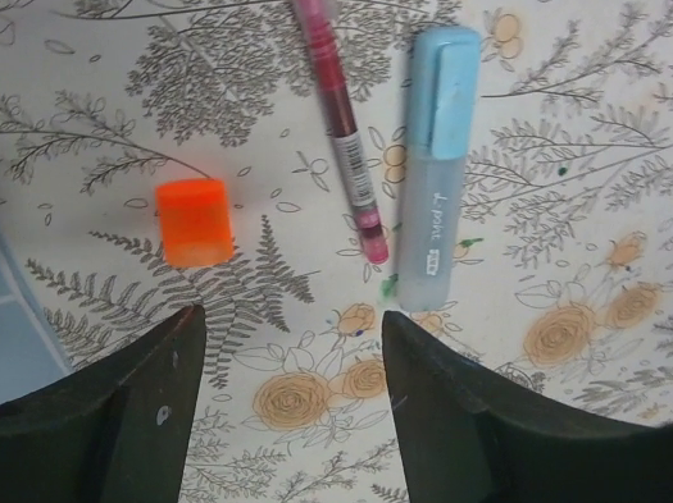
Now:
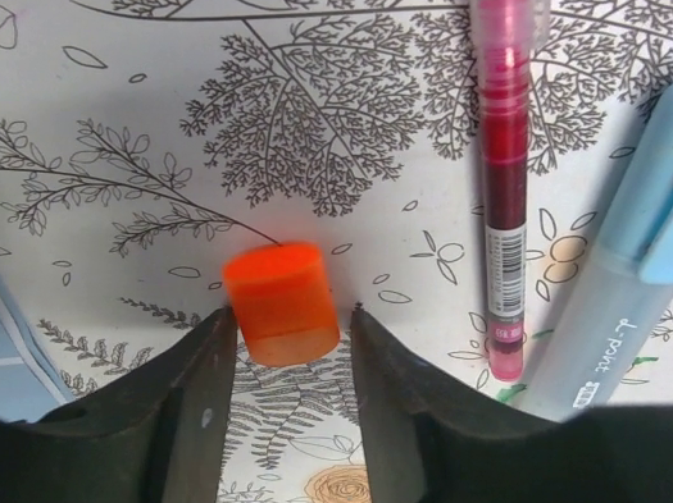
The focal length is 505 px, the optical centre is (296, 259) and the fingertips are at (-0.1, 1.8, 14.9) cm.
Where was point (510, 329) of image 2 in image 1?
[369, 215]
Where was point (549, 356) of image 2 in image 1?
[404, 242]
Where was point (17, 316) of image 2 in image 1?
[9, 258]
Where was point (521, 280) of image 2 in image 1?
[366, 176]
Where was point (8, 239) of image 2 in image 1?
[4, 190]
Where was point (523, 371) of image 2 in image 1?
[391, 258]
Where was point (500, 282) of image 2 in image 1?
[352, 177]
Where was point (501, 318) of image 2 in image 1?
[360, 207]
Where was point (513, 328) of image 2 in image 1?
[370, 214]
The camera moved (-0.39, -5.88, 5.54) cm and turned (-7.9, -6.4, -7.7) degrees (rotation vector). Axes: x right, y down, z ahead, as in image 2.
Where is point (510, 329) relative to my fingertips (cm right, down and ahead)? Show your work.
Same point in image 1: (369, 215)
Lens distortion: small
With the camera's turn undone = (369, 215) rotated by (7.9, 6.4, 7.7) degrees = (440, 156)
Parallax in y = 156 - 329 = -173 px
Pixels from centre = 156 - 259 = -103 px
Depth = (focal length * move down - pixels from centre * move ahead) / parallax = (505 * (-5.88) - (-103) * 5.54) / (-173) = (-2969.4 - (-570.62)) / (-173) = -2398.78 / (-173) = 13.9 cm
Right of the camera = (x - centre x) * depth / focal length = (510 - 296) * 13.9 / 505 = 5.9 cm
Down from the camera = (y - centre y) * depth / focal length = (329 - 259) * 13.9 / 505 = 1.9 cm
From the fingertips = (right, down, depth) - fingertips = (5.9, 1.9, 13.9) - (-0.1, 1.8, 14.9) = (6.0, 0.1, -1.0) cm
Would the fingertips close on that exact spot? no
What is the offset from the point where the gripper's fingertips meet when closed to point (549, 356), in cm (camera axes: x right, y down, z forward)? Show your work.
Same point in image 1: (404, 242)
Lens distortion: small
With the camera's turn undone = (404, 242) rotated by (7.9, 6.4, 7.7) degrees = (473, 189)
Parallax in y = 189 - 356 = -167 px
Pixels from centre = 189 - 259 = -70 px
Depth = (focal length * move down - pixels from centre * move ahead) / parallax = (505 * (-5.88) - (-70) * 5.54) / (-167) = (-2969.4 - (-387.8)) / (-167) = -2581.6 / (-167) = 15.5 cm
Right of the camera = (x - centre x) * depth / focal length = (549 - 296) * 15.5 / 505 = 7.8 cm
Down from the camera = (y - centre y) * depth / focal length = (356 - 259) * 15.5 / 505 = 3.0 cm
From the fingertips = (right, down, depth) - fingertips = (7.8, 3.0, 15.5) - (-0.1, 1.8, 14.9) = (7.9, 1.2, 0.6) cm
Would the fingertips close on that exact spot? no
